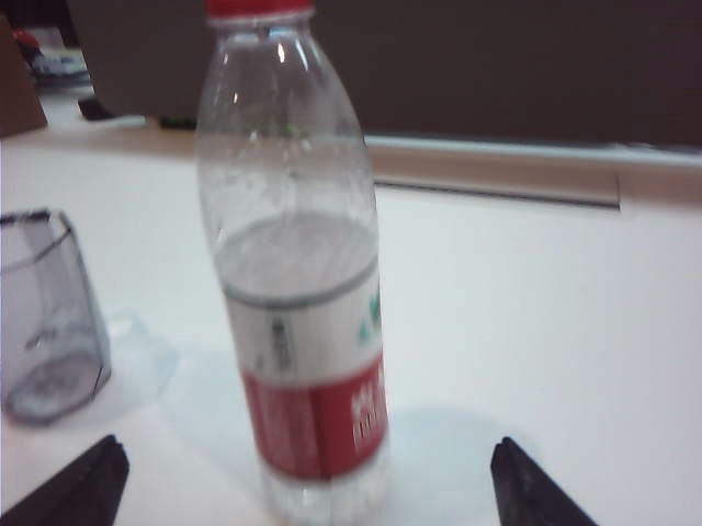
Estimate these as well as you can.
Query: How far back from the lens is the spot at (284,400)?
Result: 19.3 centimeters
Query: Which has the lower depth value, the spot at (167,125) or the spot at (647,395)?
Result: the spot at (647,395)
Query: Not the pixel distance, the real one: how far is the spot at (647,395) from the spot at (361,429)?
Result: 18.5 centimeters
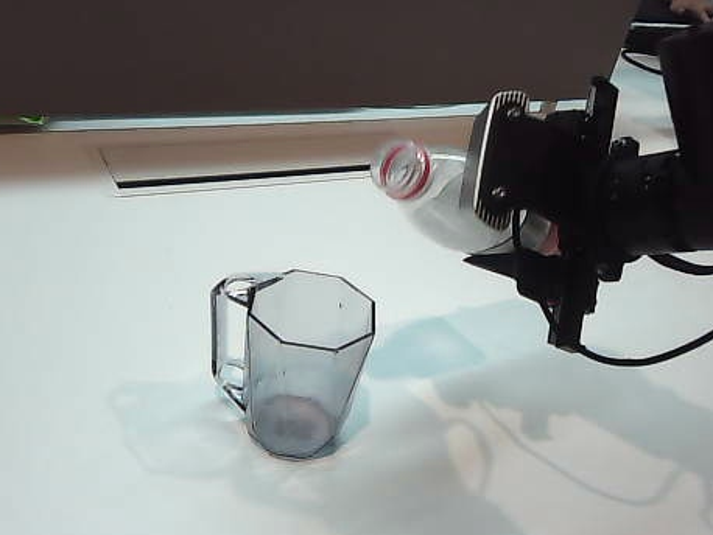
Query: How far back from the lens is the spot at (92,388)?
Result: 48.5 centimeters
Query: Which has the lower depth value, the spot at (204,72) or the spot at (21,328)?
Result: the spot at (21,328)
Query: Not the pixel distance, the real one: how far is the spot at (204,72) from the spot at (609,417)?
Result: 59.0 centimeters
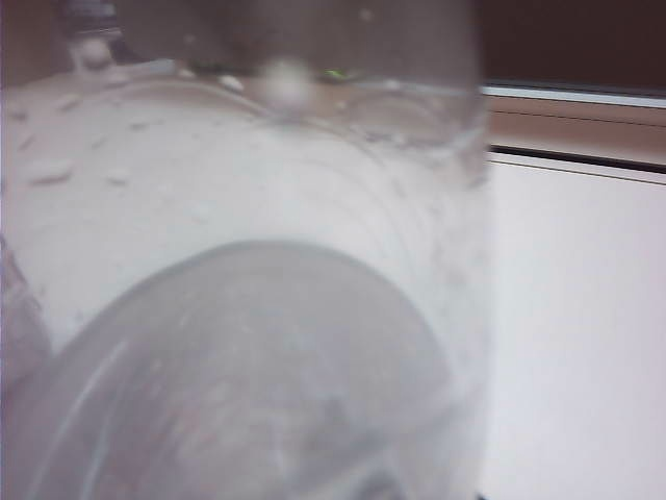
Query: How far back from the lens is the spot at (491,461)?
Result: 18.4 centimeters
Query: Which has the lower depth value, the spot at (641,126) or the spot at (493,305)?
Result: the spot at (493,305)
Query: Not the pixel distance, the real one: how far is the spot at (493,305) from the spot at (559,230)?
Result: 8.8 centimeters
